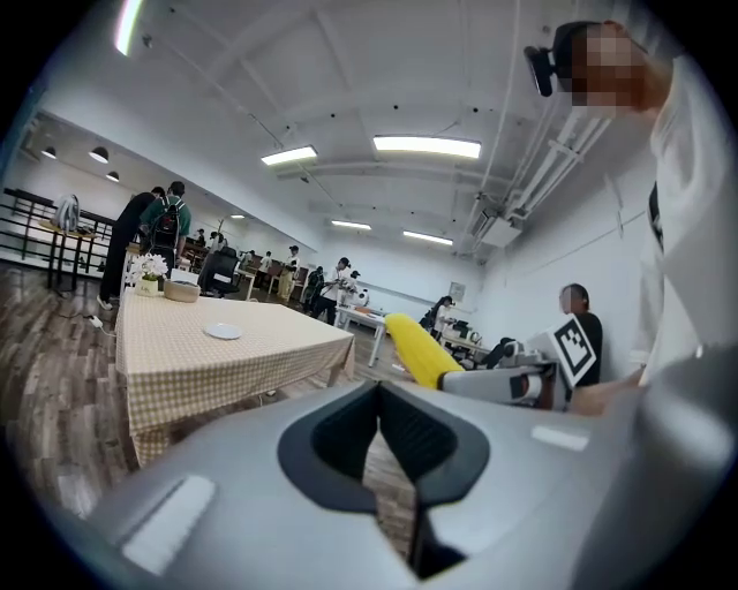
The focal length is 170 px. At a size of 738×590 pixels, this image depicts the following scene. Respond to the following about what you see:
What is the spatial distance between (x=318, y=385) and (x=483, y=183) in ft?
10.554

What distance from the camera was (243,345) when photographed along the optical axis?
1.755ft

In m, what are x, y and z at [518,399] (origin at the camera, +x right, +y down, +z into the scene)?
(0.130, 0.094, 0.115)

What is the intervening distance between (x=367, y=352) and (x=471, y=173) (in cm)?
372.6

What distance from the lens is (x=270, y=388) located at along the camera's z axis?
0.561 metres

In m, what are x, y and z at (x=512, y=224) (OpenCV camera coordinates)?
(2.359, -1.193, 2.365)

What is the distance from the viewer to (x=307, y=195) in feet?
15.228

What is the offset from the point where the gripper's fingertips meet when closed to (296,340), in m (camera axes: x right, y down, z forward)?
(-0.376, 0.170, 0.678)

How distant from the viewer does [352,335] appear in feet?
4.099

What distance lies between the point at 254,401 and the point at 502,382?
63.06 inches

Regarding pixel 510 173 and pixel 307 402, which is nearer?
pixel 307 402

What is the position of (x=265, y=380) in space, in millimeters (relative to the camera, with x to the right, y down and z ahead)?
(-393, 318, 541)

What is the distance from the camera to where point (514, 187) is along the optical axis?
74.85 inches

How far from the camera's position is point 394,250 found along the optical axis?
544.5cm

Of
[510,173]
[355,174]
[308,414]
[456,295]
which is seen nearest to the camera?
[308,414]

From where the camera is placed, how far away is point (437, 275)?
5.117 m

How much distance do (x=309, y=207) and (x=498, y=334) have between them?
6.245 meters

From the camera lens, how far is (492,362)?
2256 mm

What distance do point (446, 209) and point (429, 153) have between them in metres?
1.453

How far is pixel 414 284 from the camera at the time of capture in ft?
17.252

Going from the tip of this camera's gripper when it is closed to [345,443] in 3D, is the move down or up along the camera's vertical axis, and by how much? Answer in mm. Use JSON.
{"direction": "down", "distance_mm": 23}

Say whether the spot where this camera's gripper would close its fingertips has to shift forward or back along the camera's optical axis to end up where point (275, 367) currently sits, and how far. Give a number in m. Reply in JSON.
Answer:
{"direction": "forward", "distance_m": 0.470}

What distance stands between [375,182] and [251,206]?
3.027m

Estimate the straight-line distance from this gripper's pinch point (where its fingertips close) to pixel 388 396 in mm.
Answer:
17

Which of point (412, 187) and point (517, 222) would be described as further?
point (412, 187)

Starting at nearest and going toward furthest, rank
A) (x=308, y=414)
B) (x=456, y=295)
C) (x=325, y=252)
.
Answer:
1. (x=308, y=414)
2. (x=456, y=295)
3. (x=325, y=252)

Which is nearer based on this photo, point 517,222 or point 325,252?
point 517,222
